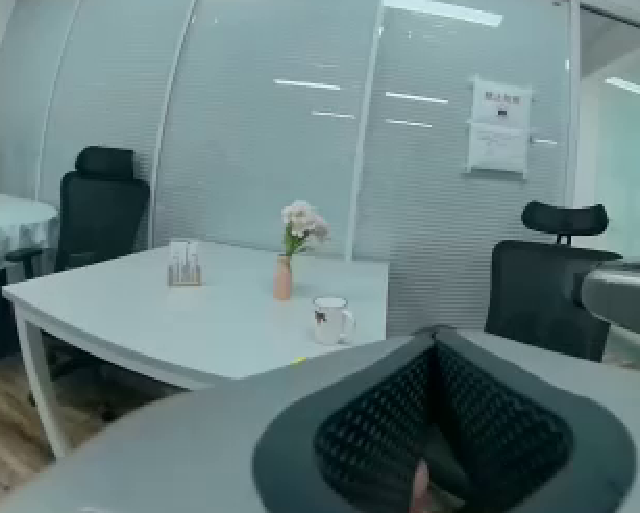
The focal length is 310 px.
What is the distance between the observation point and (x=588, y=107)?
1168 mm

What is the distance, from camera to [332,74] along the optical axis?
1.418m

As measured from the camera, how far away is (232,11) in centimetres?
148.4

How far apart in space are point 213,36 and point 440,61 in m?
1.261

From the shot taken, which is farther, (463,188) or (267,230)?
(267,230)

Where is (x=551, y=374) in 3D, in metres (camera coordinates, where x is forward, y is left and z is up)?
(0.065, -0.054, -0.033)

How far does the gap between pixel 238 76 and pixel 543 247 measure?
1.681 meters

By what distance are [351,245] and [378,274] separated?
0.265 metres

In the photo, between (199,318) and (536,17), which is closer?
(199,318)

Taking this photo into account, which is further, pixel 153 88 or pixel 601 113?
pixel 153 88

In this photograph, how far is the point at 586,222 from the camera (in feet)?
3.036

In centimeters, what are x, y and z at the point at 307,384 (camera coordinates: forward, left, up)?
(8.4, 0.4, -3.2)

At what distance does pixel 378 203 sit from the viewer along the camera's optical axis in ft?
4.929

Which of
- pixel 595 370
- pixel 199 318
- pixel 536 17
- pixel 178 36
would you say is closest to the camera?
pixel 595 370

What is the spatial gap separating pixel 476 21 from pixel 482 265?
1309 millimetres

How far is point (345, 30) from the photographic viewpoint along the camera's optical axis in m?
1.356

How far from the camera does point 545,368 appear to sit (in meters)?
0.069

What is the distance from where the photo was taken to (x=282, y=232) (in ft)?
5.359

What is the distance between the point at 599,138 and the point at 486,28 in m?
0.929

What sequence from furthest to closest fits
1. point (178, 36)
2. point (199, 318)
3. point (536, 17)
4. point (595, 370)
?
point (178, 36) > point (536, 17) > point (199, 318) > point (595, 370)

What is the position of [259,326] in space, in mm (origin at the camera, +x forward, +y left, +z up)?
(846, 152, -174)

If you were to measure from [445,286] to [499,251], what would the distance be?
16.37 inches

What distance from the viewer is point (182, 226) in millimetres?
1768
